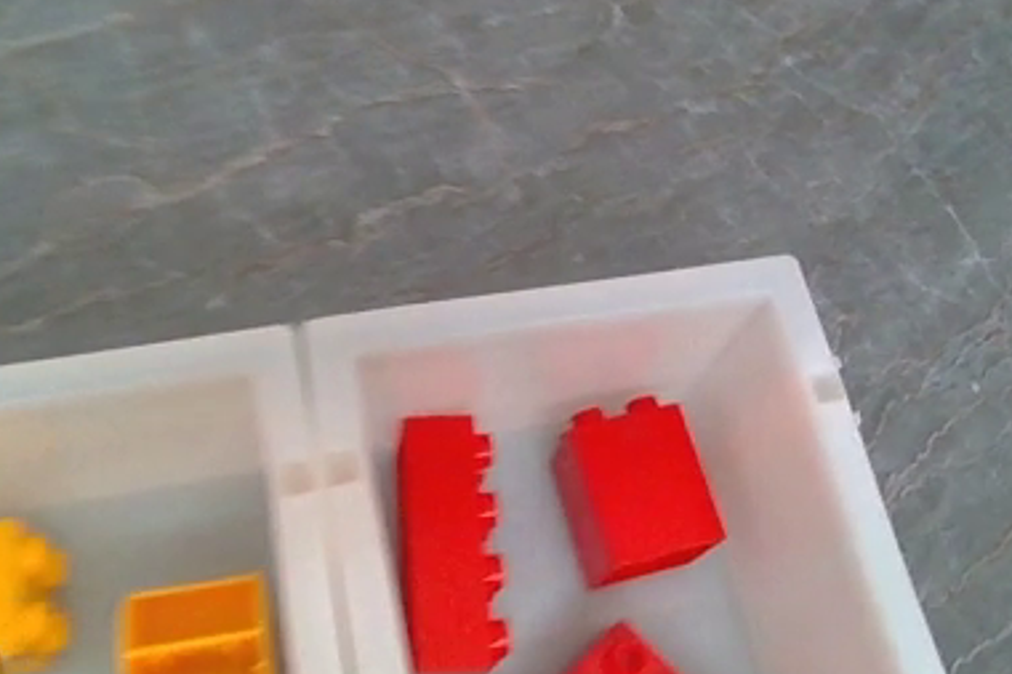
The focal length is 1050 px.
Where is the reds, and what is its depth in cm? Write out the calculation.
Pixel: (635, 488)
Edge pixels: (609, 413), (661, 570)
Apparent span = √((661 - 609)² + (570 - 413)²) = 165 px
Physical span ≈ 4.2 cm
Depth = focal length · physical span / apparent span = 1050 · 4.2 / 165 = 26.7 cm
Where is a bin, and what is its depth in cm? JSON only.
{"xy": [874, 544], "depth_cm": 22.7}
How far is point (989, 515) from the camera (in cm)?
31.7
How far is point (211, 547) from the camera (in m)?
0.28
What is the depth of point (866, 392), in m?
0.33
